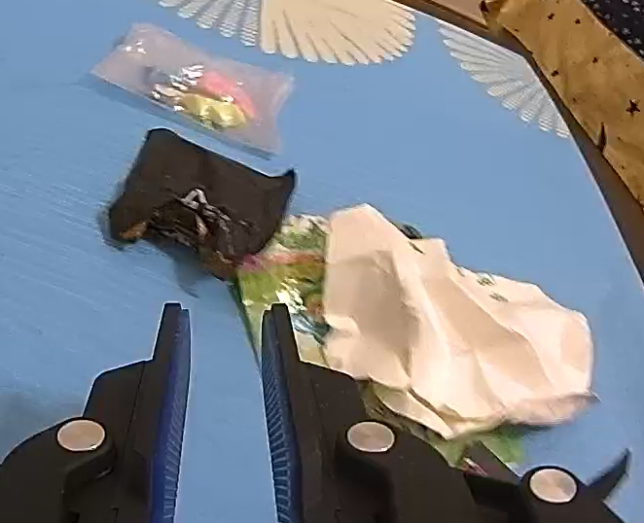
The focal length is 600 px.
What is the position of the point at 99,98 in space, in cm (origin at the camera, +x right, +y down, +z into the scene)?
(-10.0, -7.3, 25.0)

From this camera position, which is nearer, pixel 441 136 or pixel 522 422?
pixel 522 422

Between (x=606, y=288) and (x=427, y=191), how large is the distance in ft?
0.387

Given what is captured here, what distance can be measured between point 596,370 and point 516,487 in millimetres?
219

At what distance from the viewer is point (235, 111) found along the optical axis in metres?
0.282

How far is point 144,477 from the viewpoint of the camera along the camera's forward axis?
7.3cm

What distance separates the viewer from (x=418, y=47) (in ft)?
1.443

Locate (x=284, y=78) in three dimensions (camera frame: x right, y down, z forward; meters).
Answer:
(-0.020, -0.101, 0.320)

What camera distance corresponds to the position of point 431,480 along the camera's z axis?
0.075 meters

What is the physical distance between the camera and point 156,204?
0.677 feet

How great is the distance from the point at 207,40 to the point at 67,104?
0.119 meters

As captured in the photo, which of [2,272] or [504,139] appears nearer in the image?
[2,272]

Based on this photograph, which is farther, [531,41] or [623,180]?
[531,41]

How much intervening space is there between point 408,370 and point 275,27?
0.866 ft

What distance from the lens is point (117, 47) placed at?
27.7cm

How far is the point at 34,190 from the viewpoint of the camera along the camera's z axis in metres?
0.200

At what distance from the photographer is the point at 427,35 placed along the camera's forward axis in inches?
18.08

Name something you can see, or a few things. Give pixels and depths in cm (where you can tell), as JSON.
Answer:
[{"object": "clear packet", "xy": [195, 88]}, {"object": "green wrapper", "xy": [277, 297]}, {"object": "black wrapper", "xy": [199, 205], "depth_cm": 20.9}, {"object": "crumpled white paper", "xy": [452, 336], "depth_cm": 22.9}]
